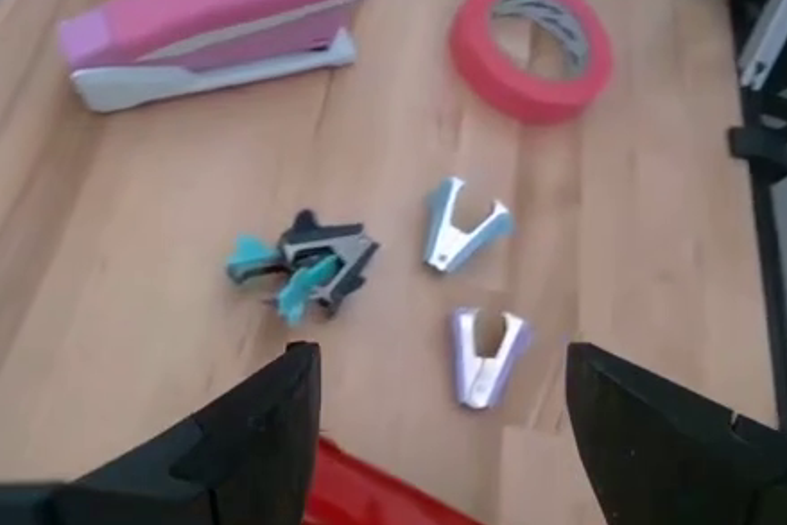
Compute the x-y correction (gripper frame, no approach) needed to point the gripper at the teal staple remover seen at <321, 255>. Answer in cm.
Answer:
Left 5.0 cm, then down 4.3 cm.
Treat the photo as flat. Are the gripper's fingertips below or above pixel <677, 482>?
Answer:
Above.
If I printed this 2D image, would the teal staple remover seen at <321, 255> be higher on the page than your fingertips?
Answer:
Yes.
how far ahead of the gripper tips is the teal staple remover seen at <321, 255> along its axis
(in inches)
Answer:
About 7.9 in.
